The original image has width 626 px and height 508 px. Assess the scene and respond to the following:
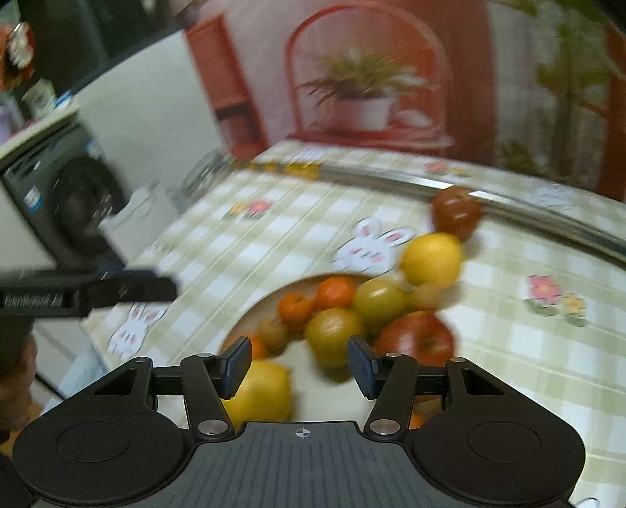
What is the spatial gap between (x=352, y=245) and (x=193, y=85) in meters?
1.220

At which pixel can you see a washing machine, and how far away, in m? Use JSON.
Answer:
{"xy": [74, 195], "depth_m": 1.072}

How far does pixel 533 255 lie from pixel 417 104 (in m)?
0.473

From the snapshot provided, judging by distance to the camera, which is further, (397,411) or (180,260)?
(180,260)

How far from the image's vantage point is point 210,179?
0.634 metres

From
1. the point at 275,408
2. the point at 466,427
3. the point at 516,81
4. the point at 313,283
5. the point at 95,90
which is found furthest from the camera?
the point at 95,90

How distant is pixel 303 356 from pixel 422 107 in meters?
0.613

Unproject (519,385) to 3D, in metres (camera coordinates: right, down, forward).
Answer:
(0.178, 0.091, 0.179)

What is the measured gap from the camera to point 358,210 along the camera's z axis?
39.0 centimetres

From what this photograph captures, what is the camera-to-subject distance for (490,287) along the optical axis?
25.3cm

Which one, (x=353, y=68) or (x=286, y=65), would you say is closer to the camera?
(x=353, y=68)

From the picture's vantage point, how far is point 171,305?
349mm

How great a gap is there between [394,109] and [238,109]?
1.555 feet

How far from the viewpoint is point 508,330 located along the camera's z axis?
216 millimetres

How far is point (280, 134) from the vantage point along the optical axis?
80.6 cm

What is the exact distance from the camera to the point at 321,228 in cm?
38.1

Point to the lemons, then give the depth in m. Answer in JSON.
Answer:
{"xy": [264, 392], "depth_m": 0.192}

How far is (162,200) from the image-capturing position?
118.5cm

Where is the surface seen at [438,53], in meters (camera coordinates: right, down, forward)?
(0.287, -0.463, 0.436)

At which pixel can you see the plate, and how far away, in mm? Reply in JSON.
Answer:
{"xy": [250, 317], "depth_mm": 272}
